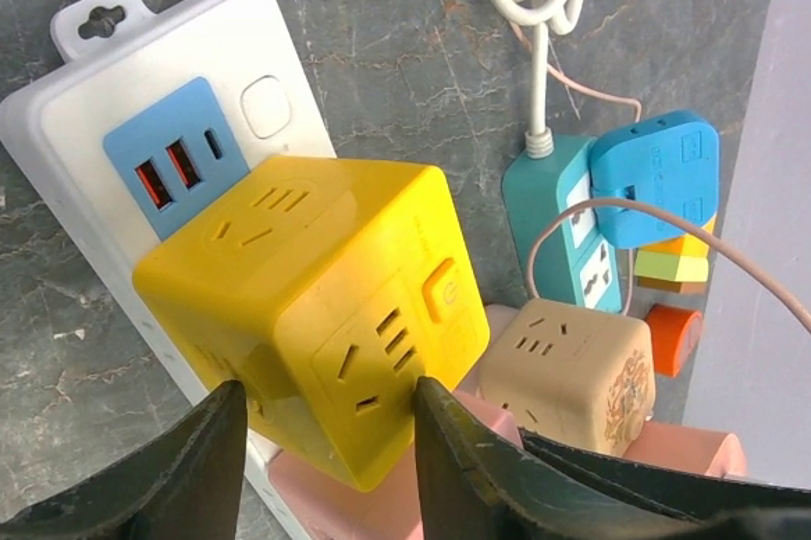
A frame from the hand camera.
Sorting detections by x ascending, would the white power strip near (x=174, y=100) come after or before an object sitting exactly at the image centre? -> before
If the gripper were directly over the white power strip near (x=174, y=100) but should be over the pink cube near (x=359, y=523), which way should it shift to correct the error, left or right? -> right
